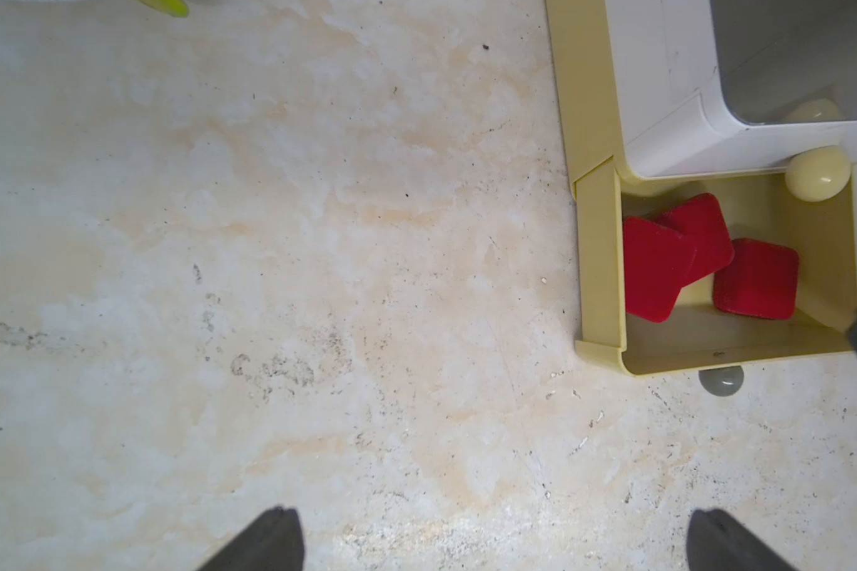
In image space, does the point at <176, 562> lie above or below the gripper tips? below
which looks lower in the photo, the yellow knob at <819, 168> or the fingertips the fingertips
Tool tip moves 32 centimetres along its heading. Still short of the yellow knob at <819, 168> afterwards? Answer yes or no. no
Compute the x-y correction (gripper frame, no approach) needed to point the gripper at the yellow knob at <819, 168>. right: 17.4 centimetres / up: 4.0 centimetres
